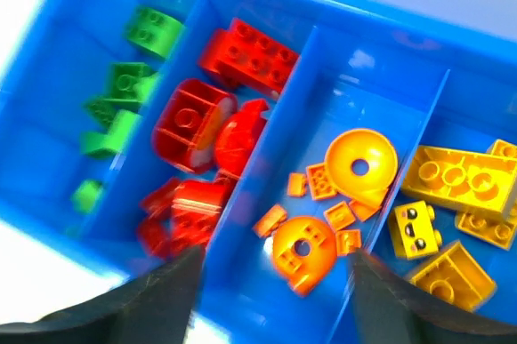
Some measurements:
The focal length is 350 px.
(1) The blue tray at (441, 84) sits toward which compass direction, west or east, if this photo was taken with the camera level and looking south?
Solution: West
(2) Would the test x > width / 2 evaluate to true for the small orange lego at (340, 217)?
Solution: Yes
